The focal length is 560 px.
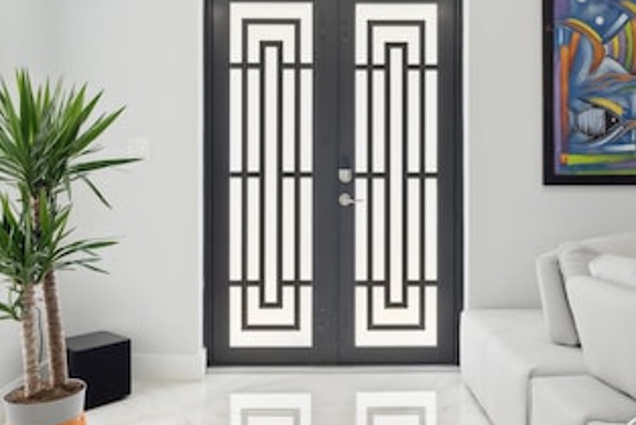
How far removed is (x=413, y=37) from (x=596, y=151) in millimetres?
1320

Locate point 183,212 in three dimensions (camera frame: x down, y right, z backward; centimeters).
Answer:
(-1, -80, -342)

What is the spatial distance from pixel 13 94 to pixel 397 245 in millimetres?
2328

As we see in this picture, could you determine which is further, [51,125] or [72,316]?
[72,316]

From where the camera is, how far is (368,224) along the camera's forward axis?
11.7 ft

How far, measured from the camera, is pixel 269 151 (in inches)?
140

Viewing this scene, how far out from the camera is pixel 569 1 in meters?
3.28

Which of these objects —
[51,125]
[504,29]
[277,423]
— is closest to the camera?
[51,125]

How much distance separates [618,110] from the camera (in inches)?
130

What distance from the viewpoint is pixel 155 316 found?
345 centimetres

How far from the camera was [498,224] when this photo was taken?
11.1 feet

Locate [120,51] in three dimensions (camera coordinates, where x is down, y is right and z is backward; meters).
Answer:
(-0.97, -1.17, -3.37)

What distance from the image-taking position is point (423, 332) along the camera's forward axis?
359 centimetres

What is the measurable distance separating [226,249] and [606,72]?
257cm

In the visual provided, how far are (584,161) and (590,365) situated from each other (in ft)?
5.55

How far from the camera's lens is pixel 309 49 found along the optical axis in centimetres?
351

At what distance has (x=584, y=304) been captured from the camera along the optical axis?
195 cm

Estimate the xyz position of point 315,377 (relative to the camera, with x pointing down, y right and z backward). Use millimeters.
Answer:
(976, -3, -3399)

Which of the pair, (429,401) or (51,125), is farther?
(429,401)

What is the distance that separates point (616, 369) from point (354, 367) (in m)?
1.94

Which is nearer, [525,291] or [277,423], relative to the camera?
[277,423]

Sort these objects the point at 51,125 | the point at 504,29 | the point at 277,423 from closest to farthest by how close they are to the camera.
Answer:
1. the point at 51,125
2. the point at 277,423
3. the point at 504,29

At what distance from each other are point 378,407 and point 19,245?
73.4 inches
